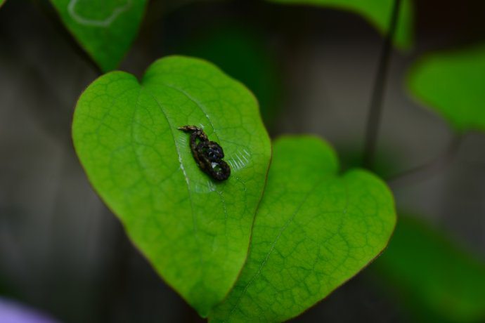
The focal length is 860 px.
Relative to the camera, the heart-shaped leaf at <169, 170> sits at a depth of 16.4 centimeters.
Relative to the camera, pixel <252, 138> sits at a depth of 17.5 centimeters.
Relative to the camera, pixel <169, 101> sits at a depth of 17.8 centimeters.
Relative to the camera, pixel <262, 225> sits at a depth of 18.0 centimeters.
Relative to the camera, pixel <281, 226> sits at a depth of 17.9 centimeters.
